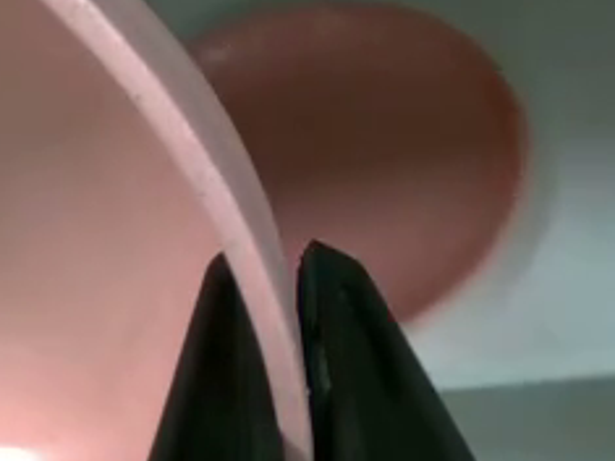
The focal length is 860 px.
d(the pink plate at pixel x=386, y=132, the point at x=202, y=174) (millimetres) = 231
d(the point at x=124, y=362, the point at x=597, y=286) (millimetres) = 174
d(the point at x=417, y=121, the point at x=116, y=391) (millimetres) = 182
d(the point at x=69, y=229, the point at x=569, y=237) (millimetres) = 187
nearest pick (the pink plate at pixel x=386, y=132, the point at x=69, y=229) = point at x=69, y=229
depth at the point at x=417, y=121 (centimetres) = 30.6
